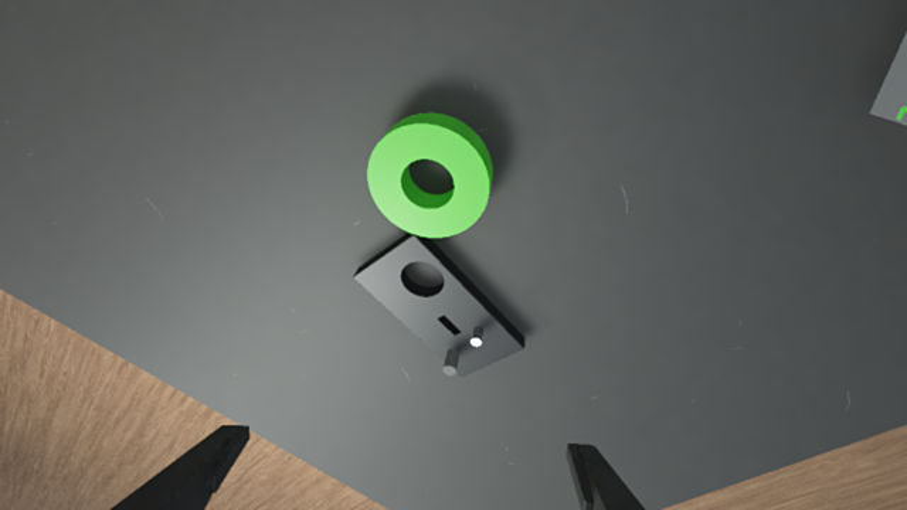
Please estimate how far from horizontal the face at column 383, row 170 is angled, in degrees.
0 deg
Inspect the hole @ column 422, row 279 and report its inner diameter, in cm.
3 centimetres
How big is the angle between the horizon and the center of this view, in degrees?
54 deg
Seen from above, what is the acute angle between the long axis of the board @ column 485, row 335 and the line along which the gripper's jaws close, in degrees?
47 deg
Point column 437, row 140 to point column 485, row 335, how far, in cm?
15 centimetres
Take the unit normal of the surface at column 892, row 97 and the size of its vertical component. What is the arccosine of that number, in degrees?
70 deg
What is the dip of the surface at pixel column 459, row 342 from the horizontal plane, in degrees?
1 deg
